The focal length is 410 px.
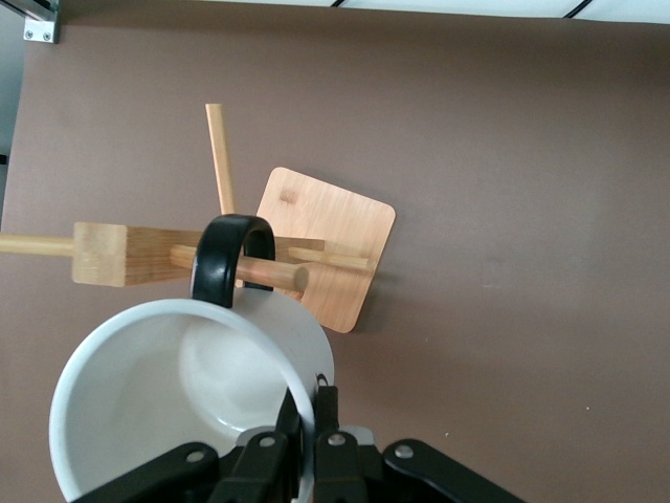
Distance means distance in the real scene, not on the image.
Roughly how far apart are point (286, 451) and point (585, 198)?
0.435 metres

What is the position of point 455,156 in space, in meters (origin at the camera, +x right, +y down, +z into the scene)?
(0.132, -0.112, 0.456)

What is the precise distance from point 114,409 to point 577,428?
461 millimetres

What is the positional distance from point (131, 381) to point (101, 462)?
0.030 metres

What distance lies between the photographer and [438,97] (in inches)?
18.04

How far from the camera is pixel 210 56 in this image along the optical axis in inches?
20.22

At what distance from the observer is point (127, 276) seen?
0.162 metres

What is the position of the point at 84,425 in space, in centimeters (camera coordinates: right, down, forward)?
(-9.2, 6.1, 14.5)

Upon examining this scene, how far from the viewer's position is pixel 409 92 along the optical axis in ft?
1.524

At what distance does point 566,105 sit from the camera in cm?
43.2

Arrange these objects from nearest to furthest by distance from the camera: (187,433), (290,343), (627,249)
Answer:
(290,343) < (187,433) < (627,249)

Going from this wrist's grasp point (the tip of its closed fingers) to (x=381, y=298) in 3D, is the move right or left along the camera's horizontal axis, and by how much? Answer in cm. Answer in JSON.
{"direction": "right", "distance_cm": 6.1}

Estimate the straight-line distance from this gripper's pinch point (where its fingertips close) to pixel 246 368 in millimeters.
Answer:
54

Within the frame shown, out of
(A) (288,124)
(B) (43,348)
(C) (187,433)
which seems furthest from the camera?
(B) (43,348)

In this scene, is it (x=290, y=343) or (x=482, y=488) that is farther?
(x=290, y=343)

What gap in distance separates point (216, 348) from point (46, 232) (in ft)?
1.718

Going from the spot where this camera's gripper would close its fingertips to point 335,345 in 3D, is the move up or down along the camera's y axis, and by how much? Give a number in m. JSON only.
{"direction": "down", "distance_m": 0.045}

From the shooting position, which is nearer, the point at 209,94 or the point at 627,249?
the point at 627,249

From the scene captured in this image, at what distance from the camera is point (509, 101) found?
0.443 m

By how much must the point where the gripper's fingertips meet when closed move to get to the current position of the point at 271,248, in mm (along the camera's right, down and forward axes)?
(-19, -65, 17)

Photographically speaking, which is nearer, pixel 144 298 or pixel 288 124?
pixel 288 124

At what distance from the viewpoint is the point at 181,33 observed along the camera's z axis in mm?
521

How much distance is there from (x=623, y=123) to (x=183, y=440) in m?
0.492

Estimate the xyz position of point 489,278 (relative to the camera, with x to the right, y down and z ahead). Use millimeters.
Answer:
(168, 25, 451)

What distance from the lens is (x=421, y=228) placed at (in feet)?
1.525

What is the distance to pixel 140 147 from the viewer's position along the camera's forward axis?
537 mm

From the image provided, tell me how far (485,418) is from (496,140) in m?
0.310
